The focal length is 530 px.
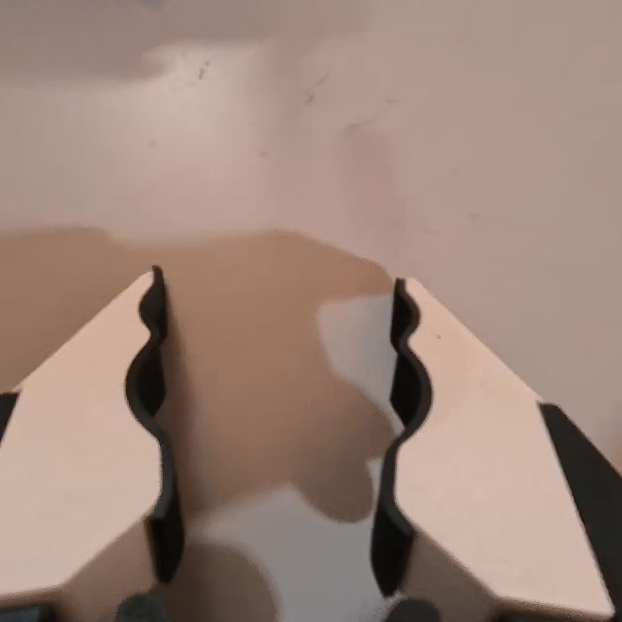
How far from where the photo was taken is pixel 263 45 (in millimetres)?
178

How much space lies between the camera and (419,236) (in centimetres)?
16.6

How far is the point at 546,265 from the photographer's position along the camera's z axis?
0.548 feet

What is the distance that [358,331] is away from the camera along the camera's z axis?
156mm

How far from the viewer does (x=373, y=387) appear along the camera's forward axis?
0.15 m

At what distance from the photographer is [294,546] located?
5.47 inches

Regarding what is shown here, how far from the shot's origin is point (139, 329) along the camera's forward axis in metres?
0.10
